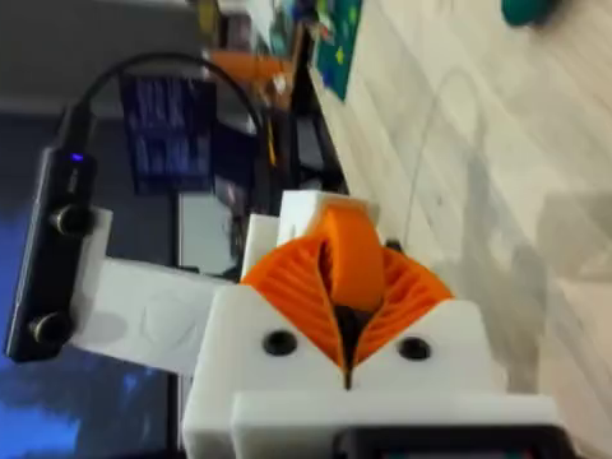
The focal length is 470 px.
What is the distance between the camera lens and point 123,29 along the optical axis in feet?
10.568

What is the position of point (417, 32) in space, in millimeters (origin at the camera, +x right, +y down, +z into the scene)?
(109, -193, 447)

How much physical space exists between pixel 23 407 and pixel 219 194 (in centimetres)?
134.0

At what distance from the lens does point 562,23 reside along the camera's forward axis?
273 mm

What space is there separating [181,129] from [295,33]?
3.088 ft

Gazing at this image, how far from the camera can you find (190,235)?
3.006m

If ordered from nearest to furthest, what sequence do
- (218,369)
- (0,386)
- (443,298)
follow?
(218,369) → (443,298) → (0,386)

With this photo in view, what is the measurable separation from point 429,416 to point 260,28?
1581 mm

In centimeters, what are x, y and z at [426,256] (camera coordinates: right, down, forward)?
(11.5, 2.6, 43.8)

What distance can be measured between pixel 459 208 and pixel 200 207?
2.882m

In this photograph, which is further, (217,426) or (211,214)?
(211,214)

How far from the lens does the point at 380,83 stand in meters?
0.534

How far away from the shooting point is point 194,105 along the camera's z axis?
2053mm

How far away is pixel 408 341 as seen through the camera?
0.143 metres

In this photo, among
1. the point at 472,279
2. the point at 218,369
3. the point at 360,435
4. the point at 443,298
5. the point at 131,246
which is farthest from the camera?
the point at 131,246

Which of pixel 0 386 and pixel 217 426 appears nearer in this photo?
pixel 217 426

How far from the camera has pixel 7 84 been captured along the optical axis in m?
3.071

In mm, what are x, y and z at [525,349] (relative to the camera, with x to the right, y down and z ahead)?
(149, 82, 310)

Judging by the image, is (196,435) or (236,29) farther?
(236,29)

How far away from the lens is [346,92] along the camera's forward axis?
0.651m

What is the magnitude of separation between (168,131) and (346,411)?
2.183 metres

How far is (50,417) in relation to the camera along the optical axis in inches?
88.02

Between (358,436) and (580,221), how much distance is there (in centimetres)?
22.3
